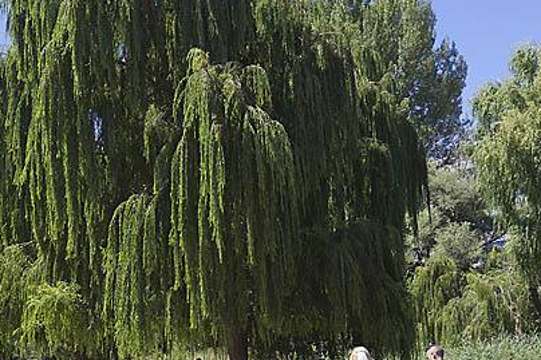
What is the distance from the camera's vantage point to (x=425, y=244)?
44168mm

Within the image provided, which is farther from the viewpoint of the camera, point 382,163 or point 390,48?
point 390,48

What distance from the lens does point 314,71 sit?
21844 mm

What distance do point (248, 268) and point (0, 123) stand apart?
8.29m

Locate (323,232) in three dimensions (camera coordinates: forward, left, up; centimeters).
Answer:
(2116, -113, -112)

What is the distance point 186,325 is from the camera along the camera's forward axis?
19.7 m

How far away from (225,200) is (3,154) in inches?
316

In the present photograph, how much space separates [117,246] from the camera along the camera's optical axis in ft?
66.9

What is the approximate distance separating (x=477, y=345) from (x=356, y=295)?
484 centimetres

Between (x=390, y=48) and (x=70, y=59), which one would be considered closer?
(x=70, y=59)

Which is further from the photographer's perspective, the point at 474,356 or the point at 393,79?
the point at 393,79

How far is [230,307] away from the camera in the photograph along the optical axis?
19.7 m

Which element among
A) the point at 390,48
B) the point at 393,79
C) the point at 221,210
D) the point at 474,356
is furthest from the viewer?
the point at 390,48

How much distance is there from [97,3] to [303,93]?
4.86 metres

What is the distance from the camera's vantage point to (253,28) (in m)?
22.4

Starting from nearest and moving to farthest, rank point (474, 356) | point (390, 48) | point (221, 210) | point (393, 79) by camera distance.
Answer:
1. point (221, 210)
2. point (474, 356)
3. point (393, 79)
4. point (390, 48)

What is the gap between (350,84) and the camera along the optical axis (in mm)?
22631

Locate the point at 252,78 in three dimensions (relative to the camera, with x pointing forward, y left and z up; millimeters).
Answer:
(20441, 381, 2112)

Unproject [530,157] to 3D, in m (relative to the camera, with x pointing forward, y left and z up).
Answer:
(29.04, -7.53, 0.66)

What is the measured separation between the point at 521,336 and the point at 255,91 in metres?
11.9

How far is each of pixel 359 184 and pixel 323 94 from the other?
2.56 m

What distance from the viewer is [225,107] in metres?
19.3

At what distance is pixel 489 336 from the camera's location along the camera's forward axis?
29936mm
